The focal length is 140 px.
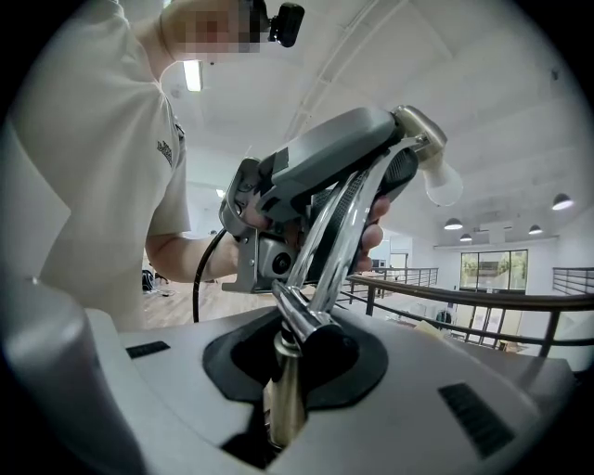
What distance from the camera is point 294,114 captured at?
2010 mm

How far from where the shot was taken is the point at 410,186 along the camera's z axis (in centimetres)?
376.2

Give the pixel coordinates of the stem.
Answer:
[281, 400]

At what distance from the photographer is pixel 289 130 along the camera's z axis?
2.36 metres

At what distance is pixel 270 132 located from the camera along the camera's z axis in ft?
7.84

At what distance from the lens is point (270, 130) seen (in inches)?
92.34
